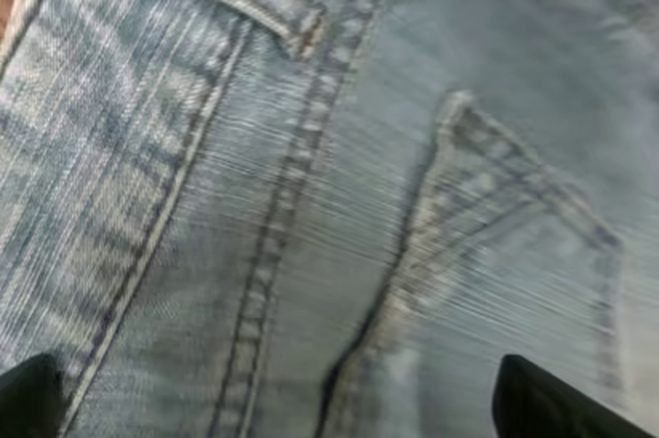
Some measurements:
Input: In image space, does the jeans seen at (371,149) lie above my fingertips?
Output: Yes.
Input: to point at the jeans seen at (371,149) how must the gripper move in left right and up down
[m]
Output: Right by 0.030 m, then up by 0.009 m.
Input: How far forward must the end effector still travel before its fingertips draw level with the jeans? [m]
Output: 0.095 m.
